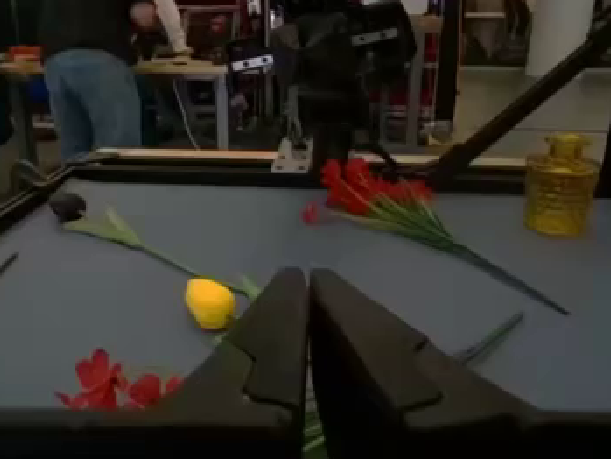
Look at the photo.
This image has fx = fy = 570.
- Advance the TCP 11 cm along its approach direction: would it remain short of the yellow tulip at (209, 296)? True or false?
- True
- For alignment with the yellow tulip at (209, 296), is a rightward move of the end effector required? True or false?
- False
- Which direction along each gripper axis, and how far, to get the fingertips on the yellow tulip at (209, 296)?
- Left by 5.1 cm, down by 16.3 cm and forward by 28.6 cm
